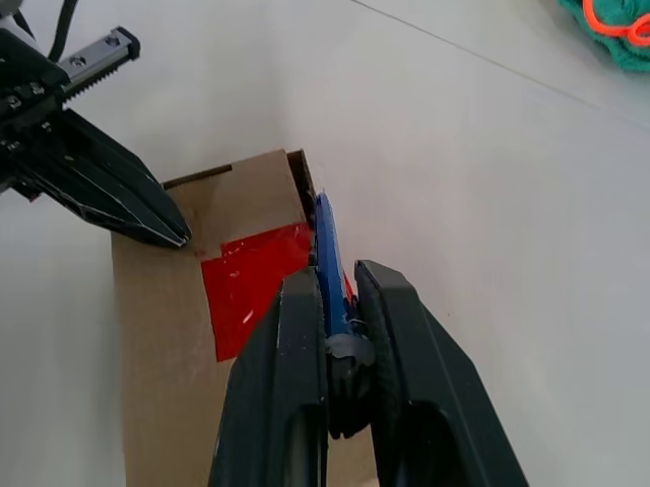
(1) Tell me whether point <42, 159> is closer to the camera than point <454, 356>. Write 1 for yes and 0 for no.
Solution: 0
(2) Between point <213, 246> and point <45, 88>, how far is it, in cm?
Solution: about 8.7 centimetres
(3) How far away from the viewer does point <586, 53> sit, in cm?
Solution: about 29.0 centimetres
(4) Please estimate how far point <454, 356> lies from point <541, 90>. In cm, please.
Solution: about 28.4 centimetres
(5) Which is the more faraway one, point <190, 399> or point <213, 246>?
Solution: point <213, 246>
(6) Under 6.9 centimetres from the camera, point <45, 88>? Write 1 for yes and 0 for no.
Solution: 0
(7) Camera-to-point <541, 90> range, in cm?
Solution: about 28.0 centimetres
